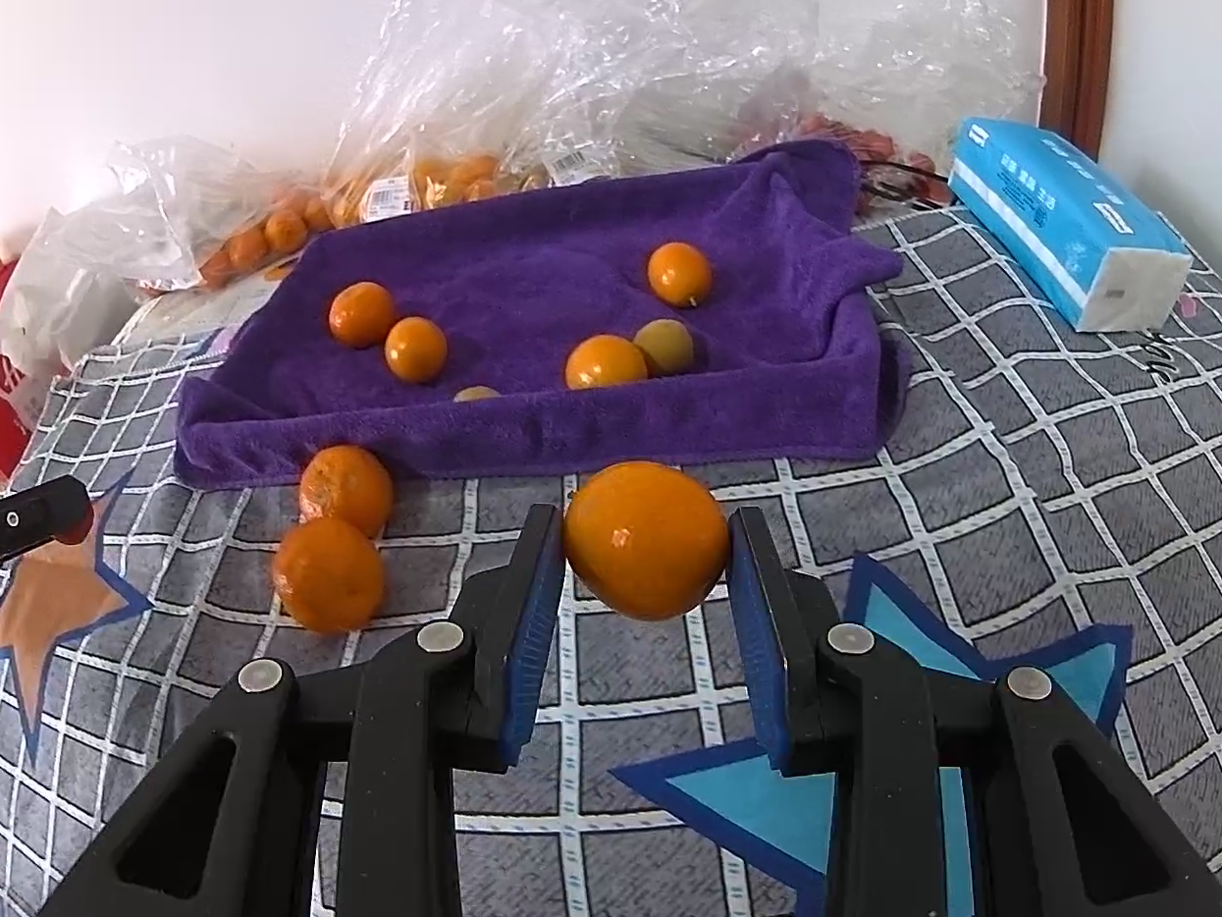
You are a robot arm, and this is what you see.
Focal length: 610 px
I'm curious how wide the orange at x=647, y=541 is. I'd estimate 3.1 cm.
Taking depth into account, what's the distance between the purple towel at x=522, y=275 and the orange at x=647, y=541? Around 28.2 cm, point to point.
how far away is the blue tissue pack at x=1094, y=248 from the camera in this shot Approximately 23.1 cm.
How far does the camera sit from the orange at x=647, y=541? The orange at x=647, y=541 sits about 10.5 cm away.
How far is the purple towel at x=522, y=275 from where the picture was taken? About 36.2 cm.
